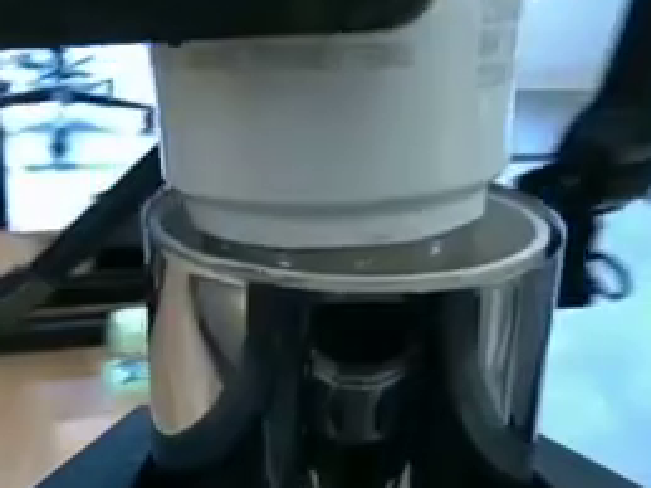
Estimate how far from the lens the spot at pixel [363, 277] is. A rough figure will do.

about 7 centimetres

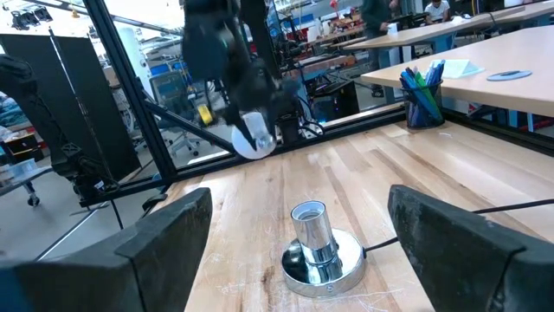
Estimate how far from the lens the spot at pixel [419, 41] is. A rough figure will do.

about 206 centimetres

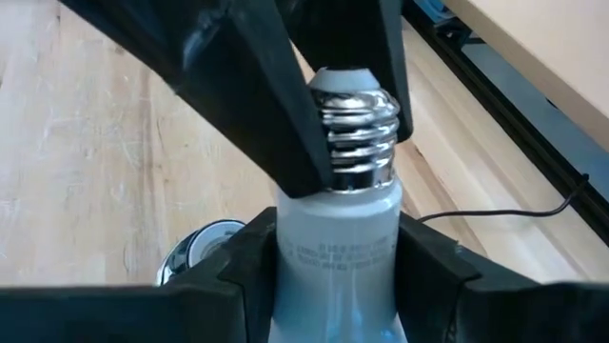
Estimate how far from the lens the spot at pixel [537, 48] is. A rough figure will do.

about 37 centimetres

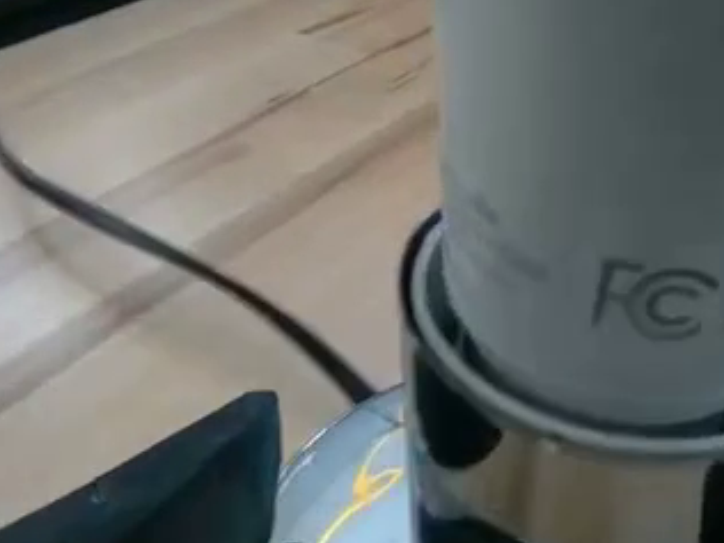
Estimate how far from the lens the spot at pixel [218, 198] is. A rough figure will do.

about 26 centimetres

